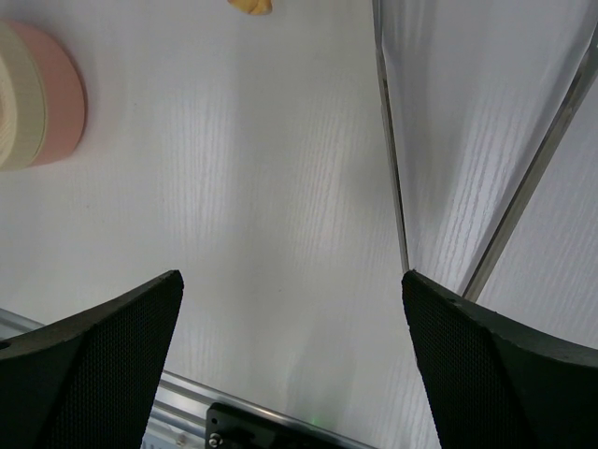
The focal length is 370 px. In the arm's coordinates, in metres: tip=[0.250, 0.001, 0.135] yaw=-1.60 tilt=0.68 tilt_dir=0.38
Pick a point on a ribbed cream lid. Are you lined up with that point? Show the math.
Ribbed cream lid: at (21, 88)
Going straight down, the gripper lands at: (345, 213)
Gap right in the picture ≈ -0.222 m
Gap up in the picture ≈ 0.086 m
Picture right, in the arm's axes = (cos(yaw), sin(yaw)) = (cos(-1.60), sin(-1.60)) = (-0.029, -1.000)
Picture up, in the arm's axes = (-sin(yaw), cos(yaw)) = (1.000, -0.029)
Move = gap right × picture right + gap up × picture up = -0.222 × (-0.029, -1.000) + 0.086 × (1.000, -0.029) = (0.092, 0.220) m
Target = tip + move = (0.250, 0.001) + (0.092, 0.220) = (0.342, 0.221) m
Length of the move = √(0.092² + 0.220²) = 0.238 m
Lined up (within 0.02 m)? 0.238 ≥ 0.02, so no
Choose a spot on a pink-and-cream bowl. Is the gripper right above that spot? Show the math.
Pink-and-cream bowl: at (42, 97)
Going straight down, the gripper lands at: (345, 213)
Gap right in the picture ≈ -0.218 m
Gap up in the picture ≈ 0.081 m
Picture right, in the arm's axes = (cos(yaw), sin(yaw)) = (cos(-1.60), sin(-1.60)) = (-0.029, -1.000)
Picture up, in the arm's axes = (-sin(yaw), cos(yaw)) = (1.000, -0.029)
Move = gap right × picture right + gap up × picture up = -0.218 × (-0.029, -1.000) + 0.081 × (1.000, -0.029) = (0.087, 0.216) m
Target = tip + move = (0.250, 0.001) + (0.087, 0.216) = (0.337, 0.217) m
Length of the move = √(0.087² + 0.216²) = 0.233 m
Lined up (within 0.02 m)? 0.233 ≥ 0.02, so no
